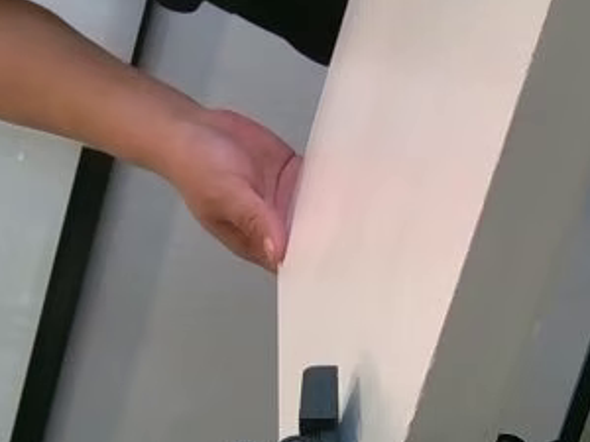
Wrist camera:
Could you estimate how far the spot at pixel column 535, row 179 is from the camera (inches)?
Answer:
About 4.5 in.
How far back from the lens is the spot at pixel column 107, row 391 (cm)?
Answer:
Somewhere near 139.9 cm.
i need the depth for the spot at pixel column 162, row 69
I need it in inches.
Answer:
Estimated at 51.0 in.
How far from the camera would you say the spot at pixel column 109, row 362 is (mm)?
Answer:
Roughly 1389 mm.
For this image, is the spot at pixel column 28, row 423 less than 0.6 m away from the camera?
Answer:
No
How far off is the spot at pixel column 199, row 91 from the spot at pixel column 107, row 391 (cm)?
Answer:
~55.6 cm
